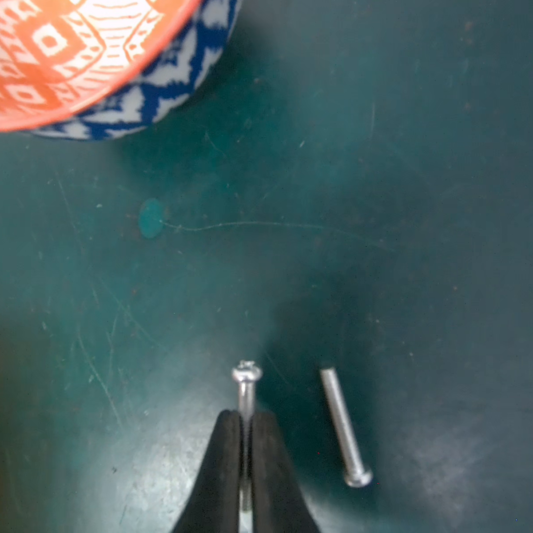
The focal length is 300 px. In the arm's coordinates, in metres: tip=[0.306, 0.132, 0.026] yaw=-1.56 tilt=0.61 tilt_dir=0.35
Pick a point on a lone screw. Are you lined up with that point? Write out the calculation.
Lone screw: at (246, 380)
Spot straight below the gripper: (238, 432)
Gap right in the image ≈ 0.003 m
Gap up in the image ≈ 0.016 m
Image right, in the arm's axes = (cos(yaw), sin(yaw)) = (cos(-1.56), sin(-1.56)) = (0.011, -1.000)
Image up, in the arm's axes = (-sin(yaw), cos(yaw)) = (1.000, 0.011)
Move = gap right × image right + gap up × image up = 0.003 × (0.011, -1.000) + 0.016 × (1.000, 0.011) = (0.016, -0.003) m
Target = tip + move = (0.306, 0.132) + (0.016, -0.003) = (0.322, 0.129) m
Length of the move = √(0.016² + (-0.003)²) = 0.016 m
Lined up (within 0.02 m)? 0.016 < 0.02, so yes
